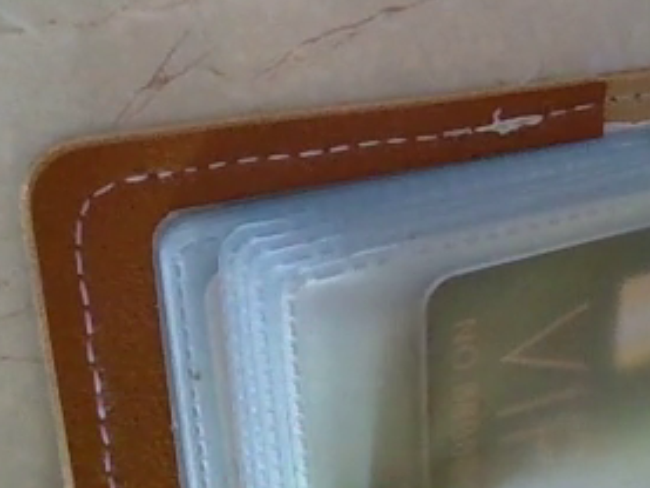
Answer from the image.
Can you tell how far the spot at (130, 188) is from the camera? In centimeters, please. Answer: The camera sees the spot at (130, 188) at a depth of 8.1 cm.
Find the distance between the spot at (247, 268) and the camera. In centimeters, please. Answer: From the viewpoint of this photo, the spot at (247, 268) is 8.1 cm away.
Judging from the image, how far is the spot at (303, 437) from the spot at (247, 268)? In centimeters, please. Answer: A straight line from the spot at (303, 437) to the spot at (247, 268) would be 1.7 cm long.
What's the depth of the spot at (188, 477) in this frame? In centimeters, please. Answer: The distance between the lens and the spot at (188, 477) is 9.2 cm.
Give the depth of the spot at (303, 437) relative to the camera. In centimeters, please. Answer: The camera is separated from the spot at (303, 437) by 8.6 cm.
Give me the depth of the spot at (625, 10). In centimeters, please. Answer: Measured from the camera, the spot at (625, 10) is 9.4 cm away.
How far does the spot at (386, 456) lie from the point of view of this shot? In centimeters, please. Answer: The spot at (386, 456) is at a depth of 9.0 cm.
